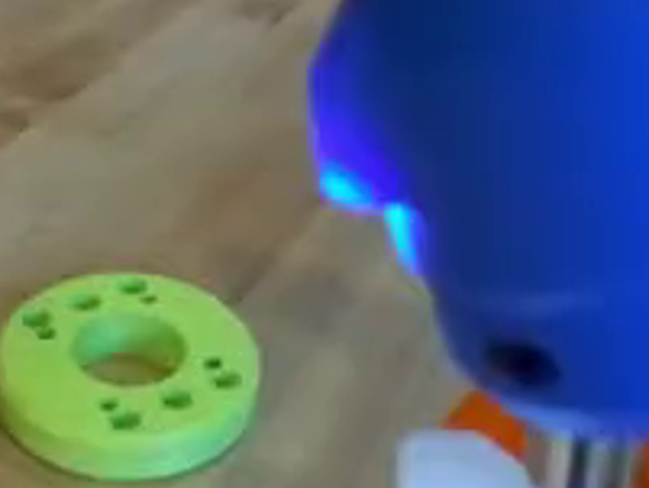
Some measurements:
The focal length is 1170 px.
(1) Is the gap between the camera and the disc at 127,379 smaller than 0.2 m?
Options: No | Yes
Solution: No
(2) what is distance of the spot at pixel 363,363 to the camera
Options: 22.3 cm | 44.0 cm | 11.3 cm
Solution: 44.0 cm
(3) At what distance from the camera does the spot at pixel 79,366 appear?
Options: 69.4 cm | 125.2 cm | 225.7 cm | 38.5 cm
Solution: 38.5 cm
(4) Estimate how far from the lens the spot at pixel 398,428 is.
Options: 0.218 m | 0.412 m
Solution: 0.412 m
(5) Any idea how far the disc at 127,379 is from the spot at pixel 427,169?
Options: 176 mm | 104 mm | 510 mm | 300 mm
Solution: 300 mm
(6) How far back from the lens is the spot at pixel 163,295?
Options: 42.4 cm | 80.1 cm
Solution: 42.4 cm
